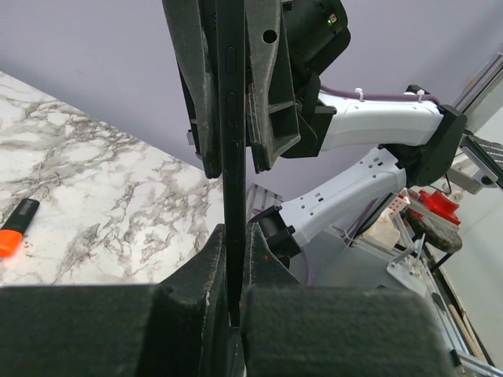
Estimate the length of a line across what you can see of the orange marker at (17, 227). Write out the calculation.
Physical span ≈ 2.7 cm
Edges: (6, 222), (24, 231)
Apparent span = sqrt((24 - 6)^2 + (231 - 222)^2) = 20 px
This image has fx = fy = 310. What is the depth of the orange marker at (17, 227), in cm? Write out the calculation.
Distance from the camera = focal length * physical span / apparent span = 310 * 2.7 / 20 = 41.9 cm
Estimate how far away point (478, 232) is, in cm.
223.2
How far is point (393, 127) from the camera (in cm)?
38.4
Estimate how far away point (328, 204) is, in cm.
46.4
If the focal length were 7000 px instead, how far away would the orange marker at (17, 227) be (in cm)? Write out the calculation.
Distance from the camera = focal length * physical span / apparent span = 7000 * 2.7 / 20 = 945.0 cm
